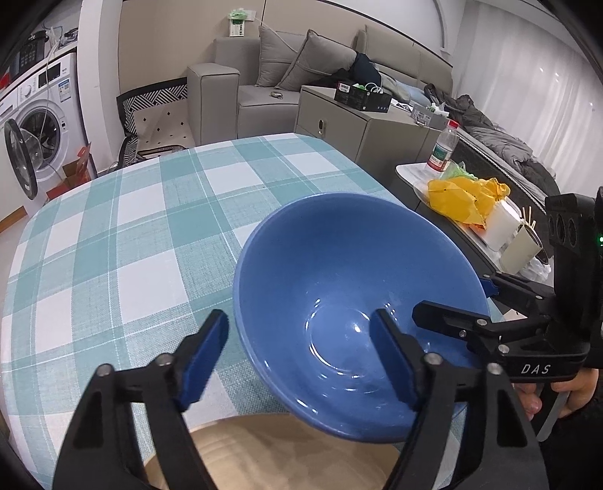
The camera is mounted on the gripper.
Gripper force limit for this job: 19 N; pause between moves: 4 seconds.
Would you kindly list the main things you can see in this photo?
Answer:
I can see a bowl, a round beige item, a table with a checked cloth, gripper jaws, a bottle, a crumpled bag, a sofa with cushions, a chair and a washing machine.
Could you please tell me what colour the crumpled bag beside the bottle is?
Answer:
The crumpled bag is yellow.
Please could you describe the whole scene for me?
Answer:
This looks like a living space, with a gripper's dark jaws reaching towards a bowl over a checked tablecloth. Another black gripper, held by a person's hand, is at the bowl's right side. Behind the table are a sofa with cushions, a cabinet, a washing machine and pale curtains.
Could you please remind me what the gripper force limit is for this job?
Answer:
The gripper force limit for this job is 19 N.
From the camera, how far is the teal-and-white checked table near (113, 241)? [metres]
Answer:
0.224 metres
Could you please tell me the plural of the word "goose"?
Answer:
The plural is "geese".
